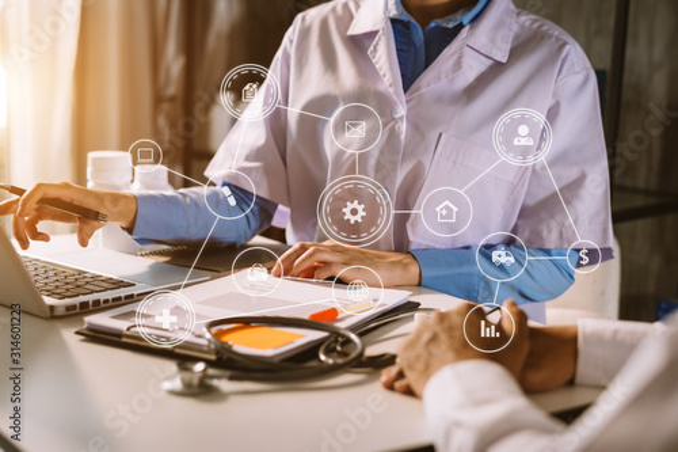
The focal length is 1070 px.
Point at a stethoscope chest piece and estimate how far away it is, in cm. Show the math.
Pixel: (190, 379)
Edges: (160, 382), (217, 379)
Apparent size = √((217 − 160)² + (382 − 379)²) = 57 px
Physical size ≈ 5.5 cm
Distance = focal length × physical size / apparent size = 1070 × 5.5 / 57 = 103.2 cm
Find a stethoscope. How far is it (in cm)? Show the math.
Pixel: (282, 371)
Edges: (160, 384), (431, 311)
Apparent size = √((431 − 160)² + (384 − 311)²) = 281 px
Physical size ≈ 27.8 cm
Distance = focal length × physical size / apparent size = 1070 × 27.8 / 281 = 105.9 cm
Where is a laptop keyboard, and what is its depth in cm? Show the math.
Pixel: (69, 280)
Edges: (29, 272), (133, 285)
Apparent size = √((133 − 29)² + (285 − 272)²) = 105 px
Physical size ≈ 13.1 cm
Distance = focal length × physical size / apparent size = 1070 × 13.1 / 105 = 133.5 cm
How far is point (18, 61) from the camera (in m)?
2.00
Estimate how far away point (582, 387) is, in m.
1.08
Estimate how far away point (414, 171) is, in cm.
158.1
